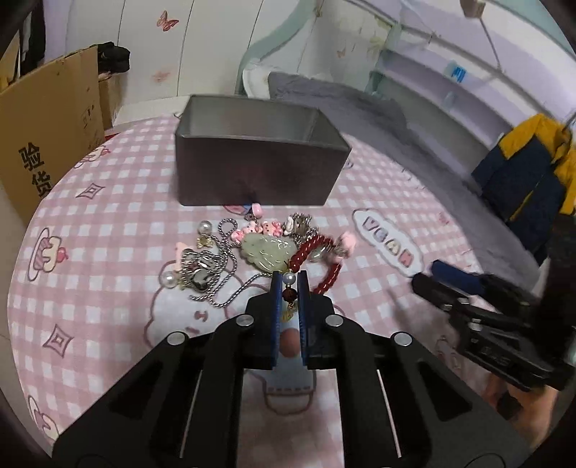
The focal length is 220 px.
front-most of the spot at (313, 405), the spot at (107, 186) = spot at (313, 405)
closer to camera (the spot at (196, 109) vs the spot at (274, 144)) = spot at (274, 144)
depth of the spot at (477, 200) (centimetres) = 84.5
distance from the spot at (107, 186) to the spot at (196, 109) (centimetres) = 11.7
distance from the spot at (316, 256) to the spot at (222, 390) (centimetres) = 13.2
the spot at (477, 200) ↔ the spot at (274, 144) distance (centimetres) = 120.2
the spot at (316, 256) range from camera (centimetres) = 17.0
depth to the spot at (222, 390) (centimetres) = 4.6
